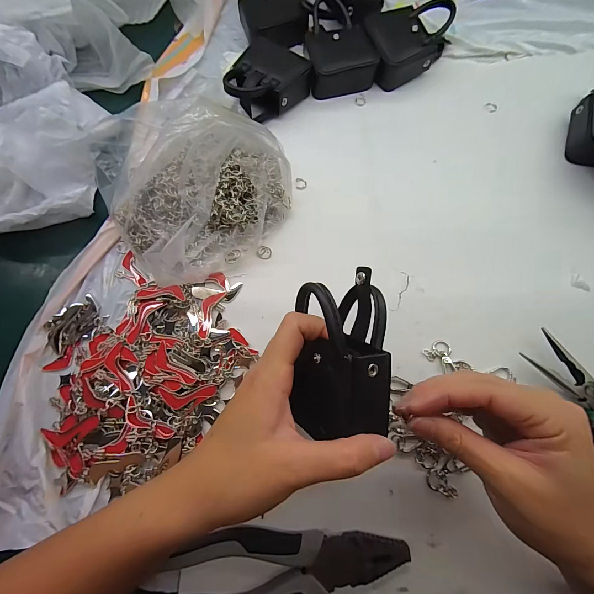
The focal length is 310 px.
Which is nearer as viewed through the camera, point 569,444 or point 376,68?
point 569,444

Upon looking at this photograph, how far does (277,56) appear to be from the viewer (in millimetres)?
349

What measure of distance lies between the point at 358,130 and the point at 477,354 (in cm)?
27.1

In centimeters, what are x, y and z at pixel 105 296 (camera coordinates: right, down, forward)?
(-18.3, -0.1, 29.7)

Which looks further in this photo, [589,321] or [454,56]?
[454,56]

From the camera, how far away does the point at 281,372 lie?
18.1 cm

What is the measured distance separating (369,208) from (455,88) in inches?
7.92

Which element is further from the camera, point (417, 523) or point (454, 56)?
point (454, 56)

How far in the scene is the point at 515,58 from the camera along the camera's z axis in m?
0.387

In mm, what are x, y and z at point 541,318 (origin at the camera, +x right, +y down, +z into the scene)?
(230, 21, 292)

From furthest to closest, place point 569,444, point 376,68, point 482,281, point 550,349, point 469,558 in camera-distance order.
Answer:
point 376,68 → point 482,281 → point 550,349 → point 469,558 → point 569,444

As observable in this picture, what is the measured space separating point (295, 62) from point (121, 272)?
0.293 m

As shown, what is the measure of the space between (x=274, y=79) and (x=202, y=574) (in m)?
0.454

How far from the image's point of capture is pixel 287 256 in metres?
0.310

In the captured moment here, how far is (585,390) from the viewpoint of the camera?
25.5 cm

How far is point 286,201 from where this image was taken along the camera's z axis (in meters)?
0.310

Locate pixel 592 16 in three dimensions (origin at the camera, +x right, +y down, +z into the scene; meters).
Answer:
(0.381, -0.362, 0.401)

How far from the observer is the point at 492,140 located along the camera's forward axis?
35.1cm

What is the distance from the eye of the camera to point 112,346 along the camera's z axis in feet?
0.910

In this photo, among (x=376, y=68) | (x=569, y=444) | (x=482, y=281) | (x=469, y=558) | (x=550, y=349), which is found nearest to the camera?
(x=569, y=444)

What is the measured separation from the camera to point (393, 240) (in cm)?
31.2

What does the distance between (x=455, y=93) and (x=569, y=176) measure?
15.9 cm

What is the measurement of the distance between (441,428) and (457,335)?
0.131m
